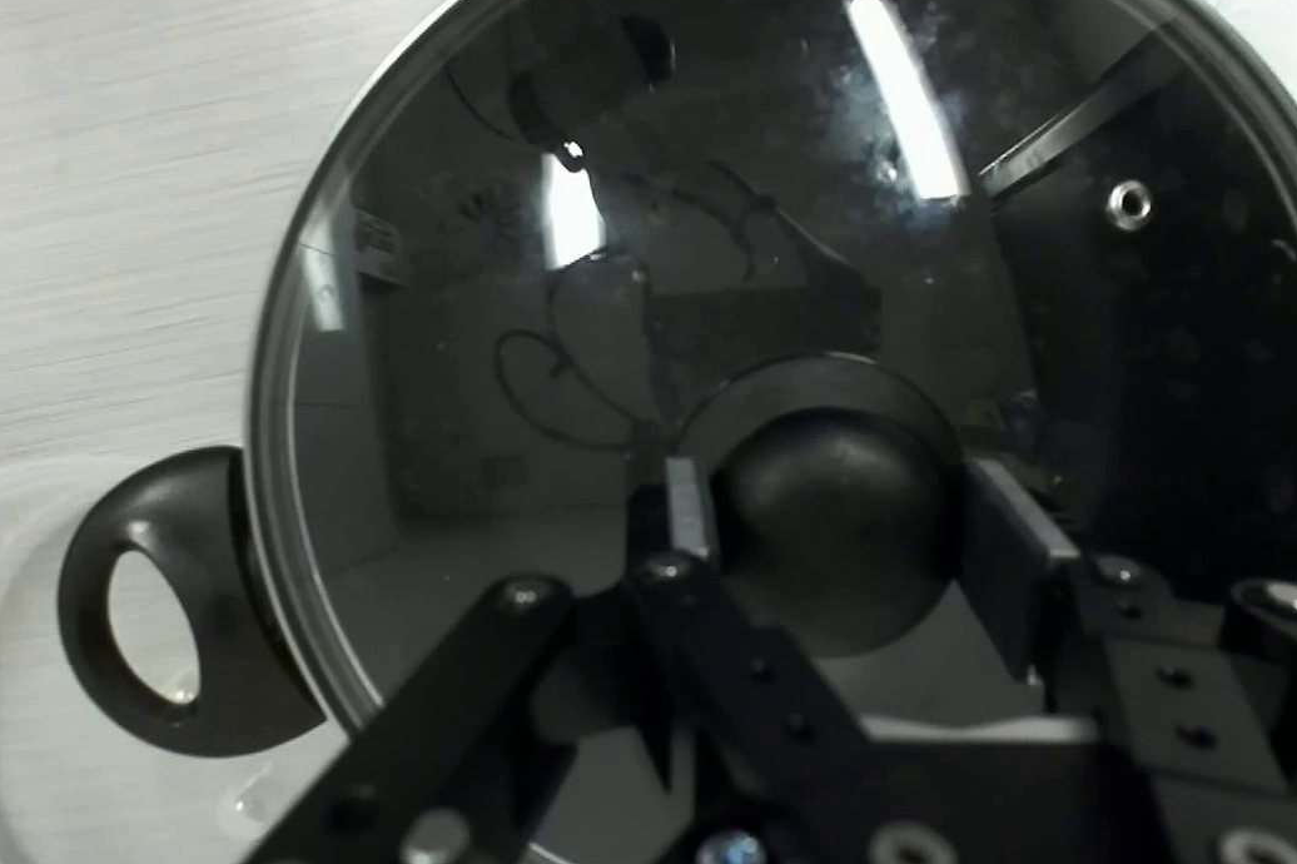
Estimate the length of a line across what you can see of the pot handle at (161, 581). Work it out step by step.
Physical size ≈ 7.6 cm
Opposite edges: (129, 477), (215, 755)
Size in pixels = √((215 - 129)² + (755 - 477)²) = 291 px
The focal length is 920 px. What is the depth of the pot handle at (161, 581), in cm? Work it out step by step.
Depth = focal length · physical size / size in pixels = 920 · 7.6 / 291 = 24.0 cm
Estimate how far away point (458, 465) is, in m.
0.208
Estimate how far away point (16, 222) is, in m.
0.334
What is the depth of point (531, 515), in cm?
20.8
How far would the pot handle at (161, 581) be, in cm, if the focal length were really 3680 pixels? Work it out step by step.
Depth = focal length · physical size / size in pixels = 3680 · 7.6 / 291 = 96.1 cm
